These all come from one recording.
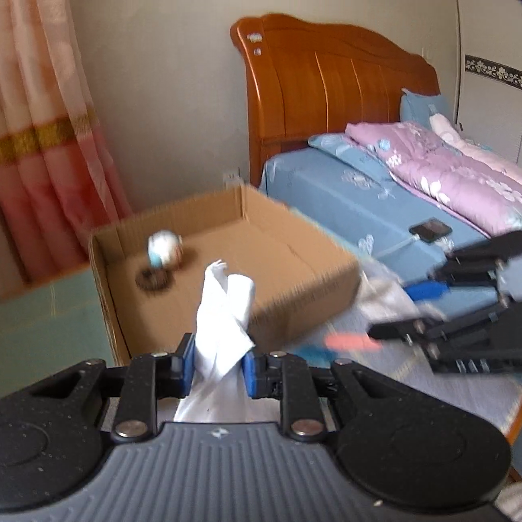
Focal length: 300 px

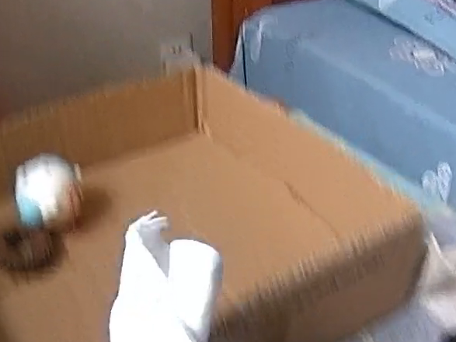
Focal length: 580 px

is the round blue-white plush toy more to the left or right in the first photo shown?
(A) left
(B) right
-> A
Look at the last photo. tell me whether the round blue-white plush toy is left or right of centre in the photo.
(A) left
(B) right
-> A
